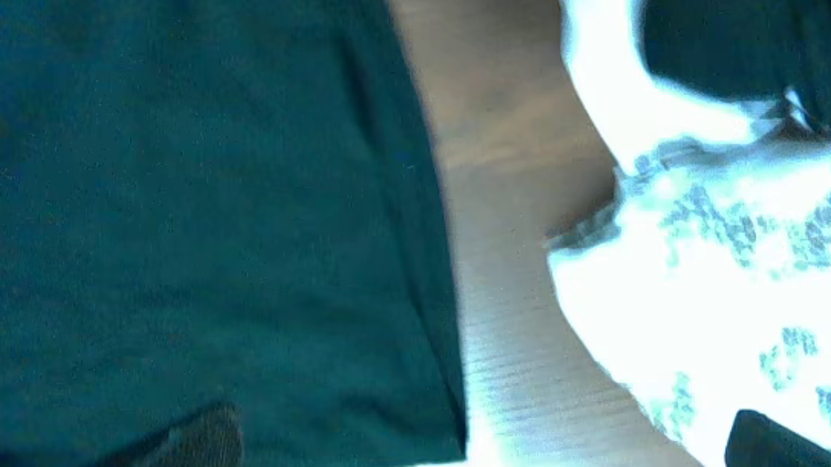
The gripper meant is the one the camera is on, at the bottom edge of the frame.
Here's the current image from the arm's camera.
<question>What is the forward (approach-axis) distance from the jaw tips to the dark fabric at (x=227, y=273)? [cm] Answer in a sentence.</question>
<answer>Moving straight along its axis, the tool tip reaches the level of the dark fabric at (x=227, y=273) after 16.2 cm.</answer>
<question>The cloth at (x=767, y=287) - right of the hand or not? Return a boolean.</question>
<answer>True</answer>
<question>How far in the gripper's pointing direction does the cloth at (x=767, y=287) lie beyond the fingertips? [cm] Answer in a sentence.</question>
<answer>The approach-axis offset between the TCP and the cloth at (x=767, y=287) is 12.7 cm.</answer>
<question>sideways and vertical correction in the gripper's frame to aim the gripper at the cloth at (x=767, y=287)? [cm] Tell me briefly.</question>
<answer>Go 12.7 cm to the right and 3.0 cm down.</answer>
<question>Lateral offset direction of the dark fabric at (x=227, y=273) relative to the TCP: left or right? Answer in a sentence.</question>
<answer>The side of the gripper that the dark fabric at (x=227, y=273) is on is the left.</answer>
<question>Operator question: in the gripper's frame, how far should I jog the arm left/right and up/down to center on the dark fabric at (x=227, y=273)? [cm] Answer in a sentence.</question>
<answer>Move the gripper 13.5 cm to the left and 4.1 cm down.</answer>
